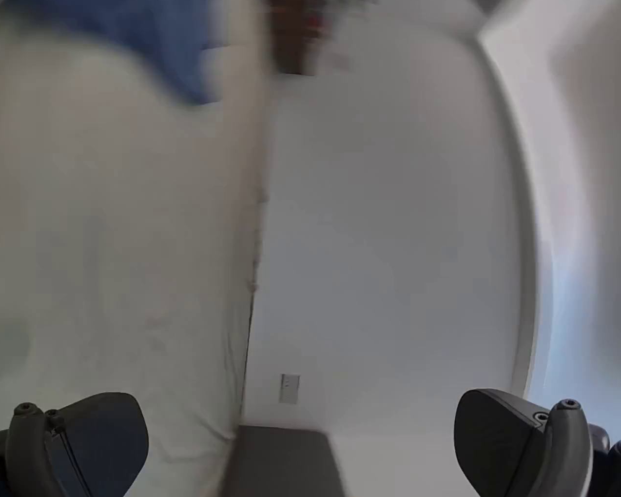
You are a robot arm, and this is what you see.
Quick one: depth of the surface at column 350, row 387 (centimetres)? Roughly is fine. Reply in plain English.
The surface at column 350, row 387 is at a depth of 97 cm.
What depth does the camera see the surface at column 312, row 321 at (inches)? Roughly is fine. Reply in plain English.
The surface at column 312, row 321 is at a depth of 40 in.
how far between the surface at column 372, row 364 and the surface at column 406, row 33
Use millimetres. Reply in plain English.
The distance separating the surface at column 372, row 364 and the surface at column 406, row 33 is roughly 2101 mm.
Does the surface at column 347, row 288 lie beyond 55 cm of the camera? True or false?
true
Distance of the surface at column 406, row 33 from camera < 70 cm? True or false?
false
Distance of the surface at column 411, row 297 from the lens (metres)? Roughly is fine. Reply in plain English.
The distance between the lens and the surface at column 411, row 297 is 1.07 m.
